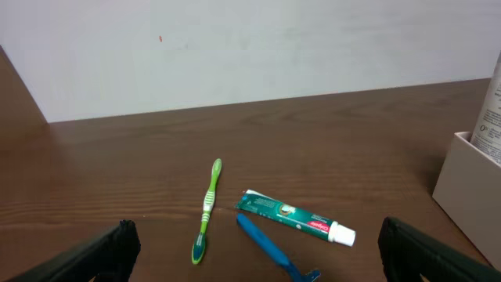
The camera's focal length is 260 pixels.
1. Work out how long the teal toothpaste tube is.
140 mm
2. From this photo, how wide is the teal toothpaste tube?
22 mm
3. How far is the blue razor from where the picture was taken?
278 mm
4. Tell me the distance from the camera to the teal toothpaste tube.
315 mm
